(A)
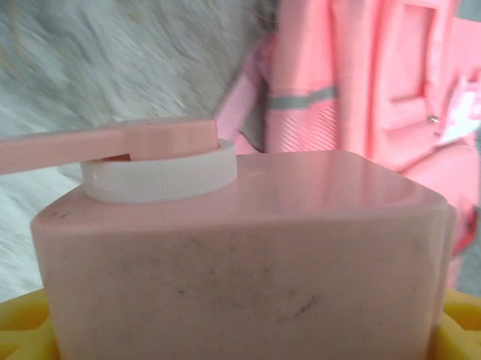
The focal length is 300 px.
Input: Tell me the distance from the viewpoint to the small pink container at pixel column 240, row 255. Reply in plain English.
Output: The z-distance from the camera to the small pink container at pixel column 240, row 255 is 5.0 cm.
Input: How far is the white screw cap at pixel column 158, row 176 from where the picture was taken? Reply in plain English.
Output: The white screw cap at pixel column 158, row 176 sits 5.5 cm from the camera.
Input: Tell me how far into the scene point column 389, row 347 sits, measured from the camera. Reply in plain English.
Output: The camera is separated from point column 389, row 347 by 5.7 cm.
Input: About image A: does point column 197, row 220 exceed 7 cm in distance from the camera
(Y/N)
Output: N
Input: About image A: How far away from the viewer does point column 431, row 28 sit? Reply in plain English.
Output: Point column 431, row 28 lies at roughly 26.5 cm from the camera.
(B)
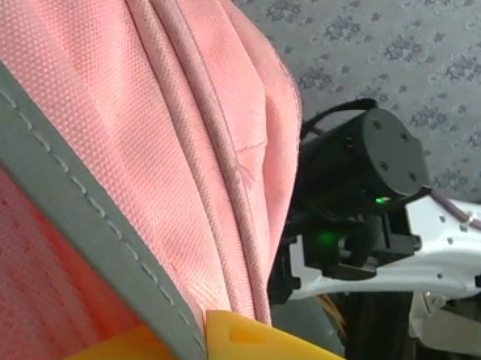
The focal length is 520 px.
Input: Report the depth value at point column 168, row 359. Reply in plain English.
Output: Seen from the camera, point column 168, row 359 lies at a depth of 7.3 cm.
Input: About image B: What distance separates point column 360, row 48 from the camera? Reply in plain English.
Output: Relative to the camera, point column 360, row 48 sits at a depth of 73.5 cm.
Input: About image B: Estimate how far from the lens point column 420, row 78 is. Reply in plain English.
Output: The range from the camera to point column 420, row 78 is 74.6 cm.
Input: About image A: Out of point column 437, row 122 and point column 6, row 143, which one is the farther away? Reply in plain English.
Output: In terms of distance to the camera, between point column 437, row 122 and point column 6, row 143 the larger belongs to point column 437, row 122.
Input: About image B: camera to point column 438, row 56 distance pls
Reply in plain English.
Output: Point column 438, row 56 has a depth from the camera of 72.1 cm.
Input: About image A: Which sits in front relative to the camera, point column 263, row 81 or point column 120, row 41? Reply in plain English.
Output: In the depth comparison of point column 263, row 81 and point column 120, row 41, the closer one is point column 120, row 41.
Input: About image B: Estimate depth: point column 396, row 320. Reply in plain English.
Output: The image puts point column 396, row 320 at a depth of 108.2 cm.
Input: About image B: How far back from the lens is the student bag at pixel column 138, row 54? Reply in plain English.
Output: The student bag at pixel column 138, row 54 sits 11.5 cm from the camera.
